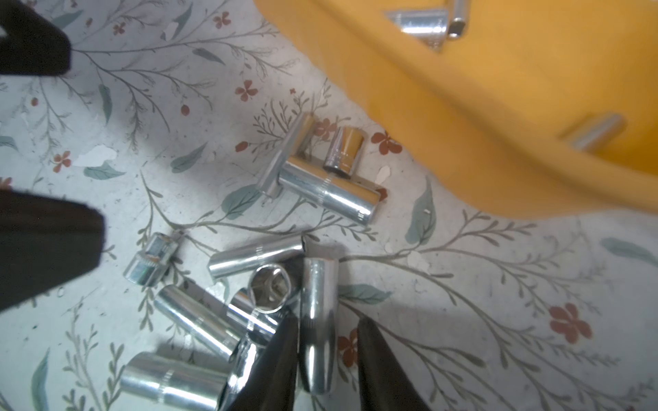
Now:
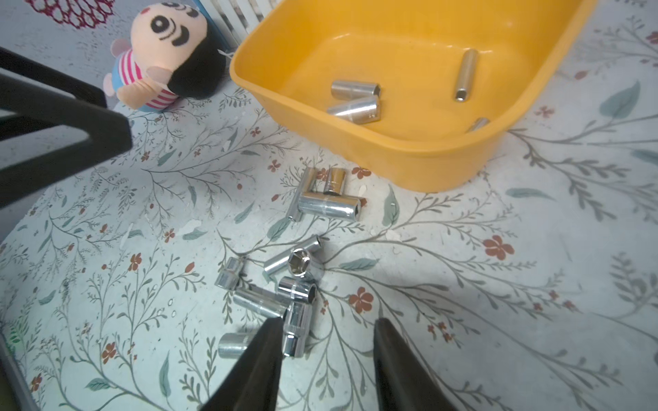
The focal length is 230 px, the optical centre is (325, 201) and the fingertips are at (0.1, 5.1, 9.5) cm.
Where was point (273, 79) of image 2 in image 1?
out of view
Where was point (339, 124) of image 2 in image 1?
[413, 54]
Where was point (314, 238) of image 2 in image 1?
[297, 238]
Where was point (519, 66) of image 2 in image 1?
out of view
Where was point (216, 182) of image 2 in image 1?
[147, 91]
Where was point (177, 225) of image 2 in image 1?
[76, 148]
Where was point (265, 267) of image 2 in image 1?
[212, 263]
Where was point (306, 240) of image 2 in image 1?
[282, 233]
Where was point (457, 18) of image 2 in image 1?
out of view
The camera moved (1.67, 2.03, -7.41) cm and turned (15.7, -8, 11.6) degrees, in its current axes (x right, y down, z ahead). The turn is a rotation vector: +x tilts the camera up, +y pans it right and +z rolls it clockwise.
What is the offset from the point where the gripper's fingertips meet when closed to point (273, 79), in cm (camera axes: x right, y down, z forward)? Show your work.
In image 1: out of view, so can't triangulate
Depth ~ 26.3 cm
Right of the camera ~ -5.9 cm
Down from the camera ~ -12.9 cm
Offset = (right, down, depth) - fingertips = (-5.9, -12.9, 26.3) - (0.1, 5.1, 9.5) = (-6.0, -18.0, 16.8) cm
Between the fingers? no
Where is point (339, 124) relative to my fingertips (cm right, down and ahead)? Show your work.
In image 1: (413, 54)
Lens distortion: small
With the camera's turn undone = (413, 54) rotated by (-15.7, 8, -11.6) degrees = (414, 110)
Shift in x = 414 - 339 = 75 px
Pixels from centre = 414 - 325 = 89 px
Depth = (focal length * move right - pixels from centre * move ahead) / shift = (230 * 1.67 - 89 * (-7.41)) / 75 = (384.1 - (-659.49)) / 75 = 1043.59 / 75 = 13.9 cm
Right of the camera ~ 0.8 cm
Down from the camera ~ -4.3 cm
Offset = (right, down, depth) - fingertips = (0.8, -4.3, 13.9) - (0.1, 5.1, 9.5) = (0.7, -9.4, 4.4) cm
Between the fingers? no
